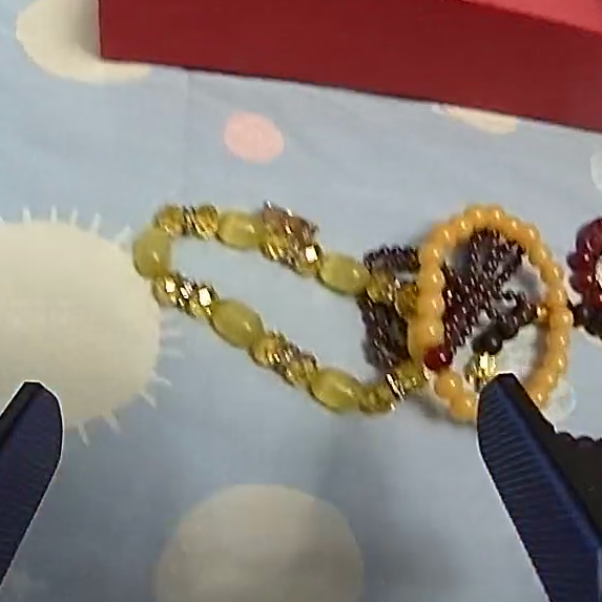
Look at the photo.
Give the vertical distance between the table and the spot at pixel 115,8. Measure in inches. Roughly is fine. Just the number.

1

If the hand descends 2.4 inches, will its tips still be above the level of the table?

nope

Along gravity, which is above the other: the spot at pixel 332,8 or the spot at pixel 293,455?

spot at pixel 332,8

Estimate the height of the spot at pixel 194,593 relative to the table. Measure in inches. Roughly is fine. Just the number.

0

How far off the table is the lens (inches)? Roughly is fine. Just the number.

6

